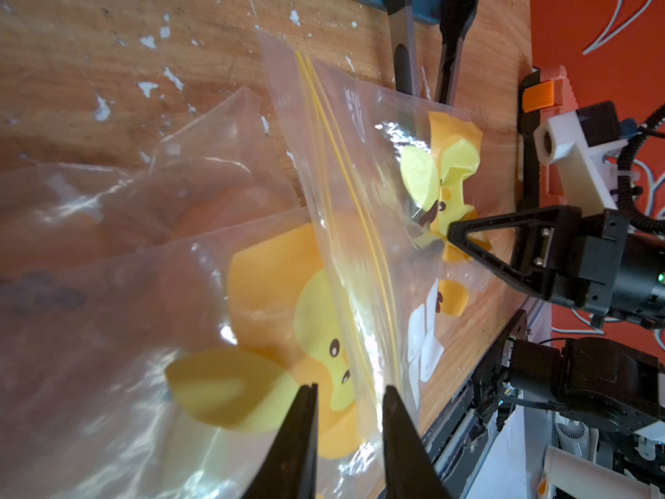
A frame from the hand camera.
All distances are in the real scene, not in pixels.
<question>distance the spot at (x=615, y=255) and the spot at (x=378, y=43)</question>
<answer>21.6 cm.</answer>
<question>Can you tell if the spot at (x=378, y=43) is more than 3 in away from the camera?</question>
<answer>Yep.</answer>
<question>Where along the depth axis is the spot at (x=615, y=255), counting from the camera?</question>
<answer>17.7 cm.</answer>
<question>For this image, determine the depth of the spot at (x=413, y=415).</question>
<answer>18.5 cm.</answer>
